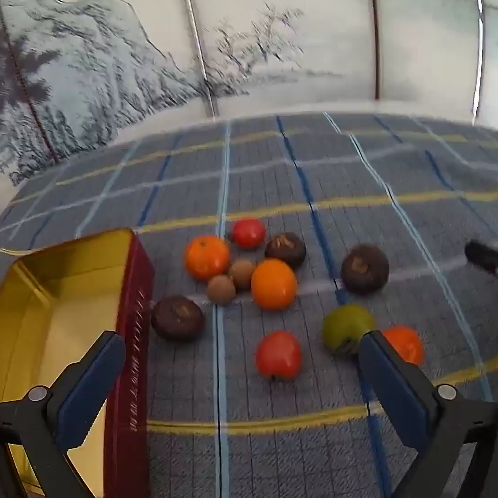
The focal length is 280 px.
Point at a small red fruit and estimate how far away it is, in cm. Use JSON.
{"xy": [280, 350], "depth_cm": 17.5}
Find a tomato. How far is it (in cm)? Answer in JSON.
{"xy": [403, 338], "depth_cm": 16.2}
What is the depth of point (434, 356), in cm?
16.4
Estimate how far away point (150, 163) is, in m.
0.455
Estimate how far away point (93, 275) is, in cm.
26.7
